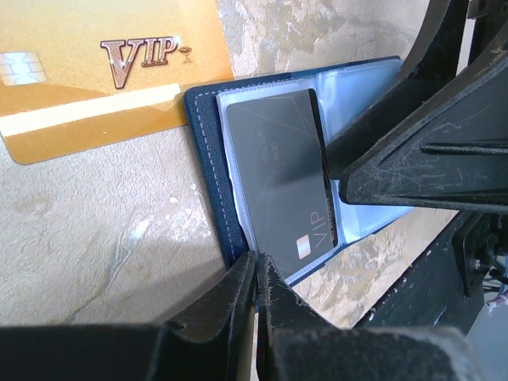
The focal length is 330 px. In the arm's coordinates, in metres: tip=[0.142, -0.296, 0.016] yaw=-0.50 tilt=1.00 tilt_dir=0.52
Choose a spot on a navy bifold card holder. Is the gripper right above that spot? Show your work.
Navy bifold card holder: at (262, 131)
Where the gripper would land: (248, 259)
Error right in the picture: about 0.001 m
Error up in the picture: about 0.057 m
Picture right, in the arm's axes = (cos(yaw), sin(yaw)) = (cos(-0.50), sin(-0.50)) = (0.878, -0.479)
Picture up, in the arm's axes = (-sin(yaw), cos(yaw)) = (0.479, 0.878)
Move = error right * picture right + error up * picture up = 0.001 * (0.878, -0.479) + 0.057 * (0.479, 0.878) = (0.028, 0.050) m
Goal = tip + move = (0.142, -0.296) + (0.028, 0.050) = (0.170, -0.246) m
Distance to move = sqrt(0.028^2 + 0.050^2) = 0.057 m
Lined up (within 0.02 m)? 0.057 >= 0.02, so no
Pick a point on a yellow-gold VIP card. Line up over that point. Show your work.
Yellow-gold VIP card: at (96, 72)
Where the gripper would land: (248, 259)
Error right in the picture: about -0.063 m
Error up in the picture: about 0.069 m
Picture right, in the arm's axes = (cos(yaw), sin(yaw)) = (cos(-0.50), sin(-0.50)) = (0.878, -0.479)
Picture up, in the arm's axes = (-sin(yaw), cos(yaw)) = (0.479, 0.878)
Move = error right * picture right + error up * picture up = -0.063 * (0.878, -0.479) + 0.069 * (0.479, 0.878) = (-0.022, 0.091) m
Goal = tip + move = (0.142, -0.296) + (-0.022, 0.091) = (0.120, -0.205) m
Distance to move = sqrt((-0.022)^2 + 0.091^2) = 0.094 m
Lined up to begin with (within 0.02 m)? 0.094 >= 0.02, so no
